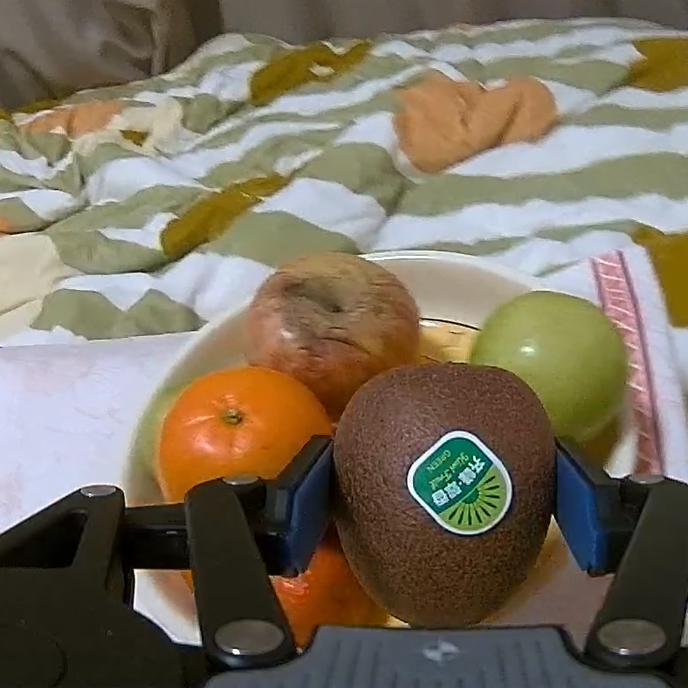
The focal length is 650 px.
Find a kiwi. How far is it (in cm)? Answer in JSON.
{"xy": [444, 496], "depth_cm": 11.6}
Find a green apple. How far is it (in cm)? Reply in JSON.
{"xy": [551, 356], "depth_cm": 19.9}
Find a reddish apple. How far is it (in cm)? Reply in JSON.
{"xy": [333, 320], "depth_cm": 23.5}
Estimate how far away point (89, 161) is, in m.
0.932
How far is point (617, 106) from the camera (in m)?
0.820
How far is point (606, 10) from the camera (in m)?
1.280
